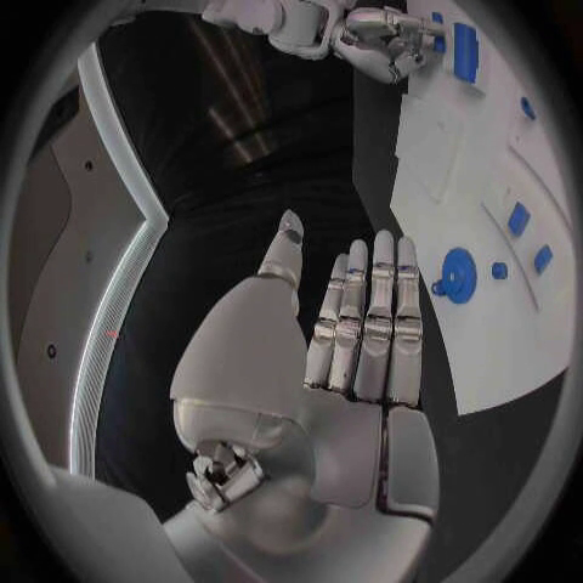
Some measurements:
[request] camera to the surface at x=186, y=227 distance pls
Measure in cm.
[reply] 131.8
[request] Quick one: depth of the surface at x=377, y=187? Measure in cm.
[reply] 41.5
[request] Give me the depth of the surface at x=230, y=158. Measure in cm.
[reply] 103.0
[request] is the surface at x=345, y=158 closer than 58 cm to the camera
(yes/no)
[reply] no
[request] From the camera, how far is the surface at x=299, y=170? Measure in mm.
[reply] 1046
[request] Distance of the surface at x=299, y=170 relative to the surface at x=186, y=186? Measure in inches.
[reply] 41.3
